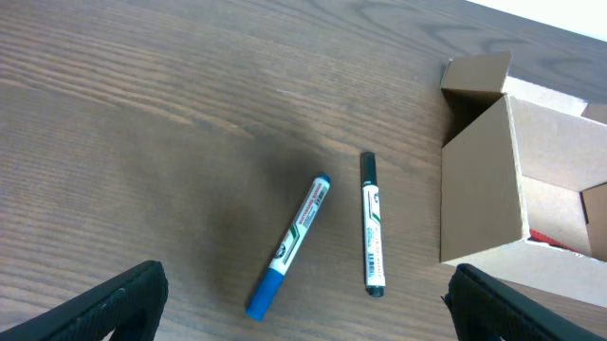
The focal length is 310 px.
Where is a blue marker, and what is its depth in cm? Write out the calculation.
Pixel: (270, 283)
Edge pixels: (252, 317), (326, 175)
Size in pixels = sqrt((326 - 252)^2 + (317 - 175)^2) = 160 px
Physical size ≈ 13.7 cm
Distance = focal length * physical size / size in pixels = 310 * 13.7 / 160 = 26.5 cm
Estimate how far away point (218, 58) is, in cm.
35.3
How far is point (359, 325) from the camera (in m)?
0.258
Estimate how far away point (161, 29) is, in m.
0.355
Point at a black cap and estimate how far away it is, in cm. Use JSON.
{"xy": [367, 156], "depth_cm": 32.1}
